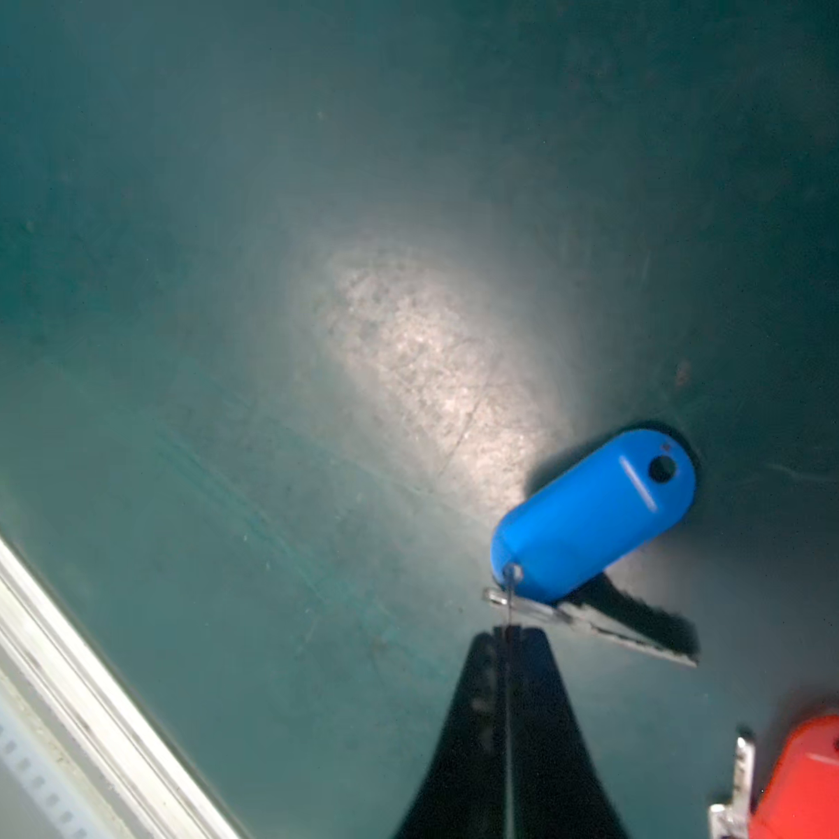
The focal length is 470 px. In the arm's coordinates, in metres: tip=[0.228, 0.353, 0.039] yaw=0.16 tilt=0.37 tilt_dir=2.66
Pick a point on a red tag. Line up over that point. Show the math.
Red tag: at (833, 776)
Spot straight below the gripper: (532, 614)
Offset right in the picture ≈ 0.067 m
Offset up in the picture ≈ -0.028 m
Picture right, in the arm's axes = (cos(yaw), sin(yaw)) = (cos(0.16), sin(0.16)) = (0.987, 0.159)
Picture up, in the arm's axes = (-sin(yaw), cos(yaw)) = (-0.159, 0.987)
Move = offset right · picture right + offset up · picture up = 0.067 · (0.987, 0.159) + (-0.028) · (-0.159, 0.987) = (0.071, -0.017) m
Target = tip + move = (0.228, 0.353) + (0.071, -0.017) = (0.299, 0.336) m
Distance to move = √(0.071² + (-0.017)²) = 0.073 m
Already lined up (within 0.02 m)? 0.073 ≥ 0.02, so no
